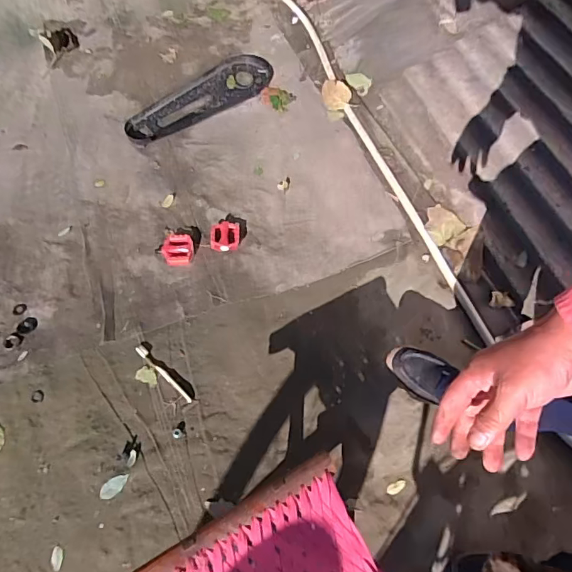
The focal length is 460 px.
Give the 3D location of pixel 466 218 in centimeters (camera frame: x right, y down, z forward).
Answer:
(46.5, -17.3, 120.8)

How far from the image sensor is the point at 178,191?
1.283 meters

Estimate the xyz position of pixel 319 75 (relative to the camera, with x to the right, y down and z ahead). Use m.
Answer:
(0.105, -0.673, 1.505)

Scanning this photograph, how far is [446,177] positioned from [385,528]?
2.950ft

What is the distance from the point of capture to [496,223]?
3.870 feet

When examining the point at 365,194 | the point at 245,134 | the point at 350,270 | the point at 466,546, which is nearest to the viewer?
the point at 466,546

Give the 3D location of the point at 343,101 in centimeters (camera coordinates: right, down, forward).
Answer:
(17.6, -56.3, 143.8)

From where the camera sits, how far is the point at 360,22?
153.1 cm

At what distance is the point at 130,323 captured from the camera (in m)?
1.077

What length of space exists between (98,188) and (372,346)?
85.1cm

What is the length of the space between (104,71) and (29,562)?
137.1cm

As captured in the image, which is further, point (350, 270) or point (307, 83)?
point (307, 83)

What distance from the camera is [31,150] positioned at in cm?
132.0

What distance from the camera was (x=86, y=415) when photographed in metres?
0.974

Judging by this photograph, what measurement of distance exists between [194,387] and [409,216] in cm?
71.4

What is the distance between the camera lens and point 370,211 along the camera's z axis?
131.6 cm

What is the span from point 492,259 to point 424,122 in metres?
0.458

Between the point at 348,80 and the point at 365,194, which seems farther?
the point at 348,80

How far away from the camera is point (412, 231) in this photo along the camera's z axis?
4.087 feet

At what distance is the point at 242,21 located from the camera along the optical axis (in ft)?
5.377

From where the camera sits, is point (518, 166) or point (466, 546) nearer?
point (466, 546)

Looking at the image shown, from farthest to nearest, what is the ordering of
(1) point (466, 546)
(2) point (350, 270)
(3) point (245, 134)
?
(3) point (245, 134) > (2) point (350, 270) > (1) point (466, 546)

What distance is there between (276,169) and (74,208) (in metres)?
0.590
